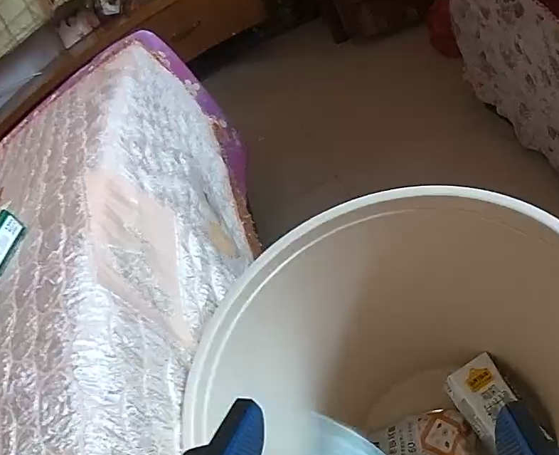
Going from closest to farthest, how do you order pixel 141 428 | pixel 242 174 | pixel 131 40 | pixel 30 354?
pixel 141 428 → pixel 30 354 → pixel 131 40 → pixel 242 174

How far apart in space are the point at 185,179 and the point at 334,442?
0.998ft

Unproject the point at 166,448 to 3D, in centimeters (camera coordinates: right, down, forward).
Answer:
(-6.3, 10.8, 19.8)

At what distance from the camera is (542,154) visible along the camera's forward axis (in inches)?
27.37

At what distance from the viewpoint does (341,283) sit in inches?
12.49

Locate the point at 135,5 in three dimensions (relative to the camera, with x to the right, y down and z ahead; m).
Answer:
(-0.539, -0.781, 1.341)

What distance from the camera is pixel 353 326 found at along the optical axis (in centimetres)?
34.6

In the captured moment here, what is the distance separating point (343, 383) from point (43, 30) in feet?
5.758

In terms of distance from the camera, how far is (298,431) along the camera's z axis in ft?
1.072

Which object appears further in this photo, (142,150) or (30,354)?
(142,150)

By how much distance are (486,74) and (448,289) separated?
23.14 inches

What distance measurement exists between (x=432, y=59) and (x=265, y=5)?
2.099 feet

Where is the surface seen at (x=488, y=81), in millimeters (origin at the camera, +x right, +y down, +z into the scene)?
(380, -291, 731)

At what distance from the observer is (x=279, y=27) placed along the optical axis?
1.610 metres

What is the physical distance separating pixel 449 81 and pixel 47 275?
0.976 meters

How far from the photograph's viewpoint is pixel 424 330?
0.361 meters

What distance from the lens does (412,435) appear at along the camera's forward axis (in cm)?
36.7

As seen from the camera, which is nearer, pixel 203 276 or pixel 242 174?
pixel 203 276

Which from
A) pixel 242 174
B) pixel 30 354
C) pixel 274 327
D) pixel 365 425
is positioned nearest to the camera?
pixel 30 354

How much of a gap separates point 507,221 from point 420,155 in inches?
24.91

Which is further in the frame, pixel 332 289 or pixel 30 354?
pixel 332 289

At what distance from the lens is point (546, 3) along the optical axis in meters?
0.392

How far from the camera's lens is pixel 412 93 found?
0.988 m
